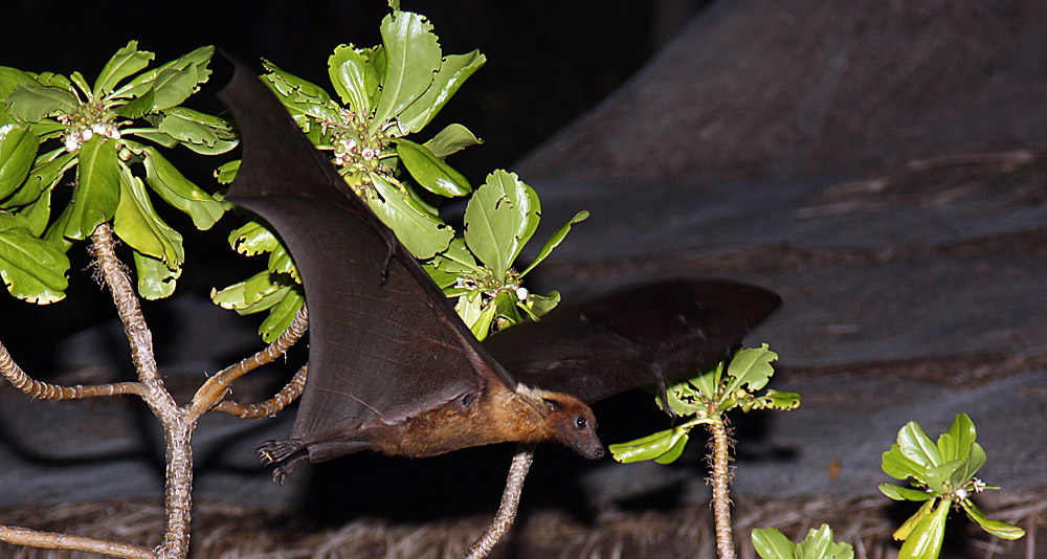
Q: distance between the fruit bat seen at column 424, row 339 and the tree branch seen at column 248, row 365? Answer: 21.0 centimetres.
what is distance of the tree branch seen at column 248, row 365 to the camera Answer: 128.7 centimetres.
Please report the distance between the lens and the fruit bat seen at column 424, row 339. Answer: 116.8 centimetres.
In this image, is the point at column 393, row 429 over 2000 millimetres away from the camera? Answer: No.
